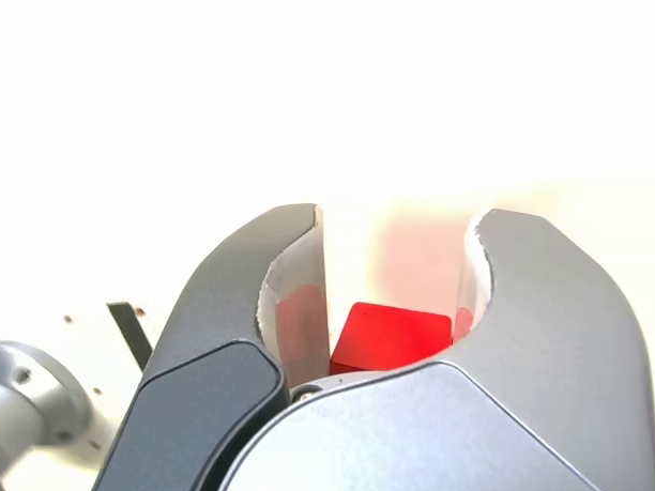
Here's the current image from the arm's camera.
Find the distance between the surface at (283,46) and the surface at (88,412). Answer in inches. Return JSON.
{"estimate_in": 12.3}

Am I right that the surface at (534,279) is closer to the camera than the surface at (283,46), or not? Return JSON.
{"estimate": true}

Distance of the surface at (225,179) from the lens? Answer in inches. Return JSON.
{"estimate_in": 8.5}

Give me the depth of the surface at (631,202). Answer in inches. Return JSON.
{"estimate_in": 6.9}

Can you tell if the surface at (88,412) is closer to the camera than the surface at (621,265)? Return JSON.
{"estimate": false}

how far away is the surface at (370,209) from the camera in this shot
Answer in inches. Return JSON.
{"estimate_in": 8.0}

